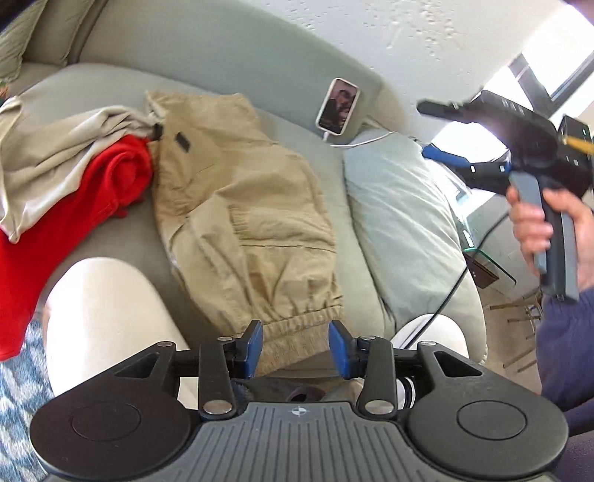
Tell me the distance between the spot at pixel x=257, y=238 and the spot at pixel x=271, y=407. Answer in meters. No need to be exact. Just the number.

0.27

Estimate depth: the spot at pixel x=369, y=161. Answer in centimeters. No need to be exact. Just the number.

67

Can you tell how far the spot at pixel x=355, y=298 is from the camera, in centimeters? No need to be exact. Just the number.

40

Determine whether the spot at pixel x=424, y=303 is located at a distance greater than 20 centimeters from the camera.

Yes.

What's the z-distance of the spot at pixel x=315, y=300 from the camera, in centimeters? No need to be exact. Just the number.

32

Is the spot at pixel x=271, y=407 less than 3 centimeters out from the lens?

No.

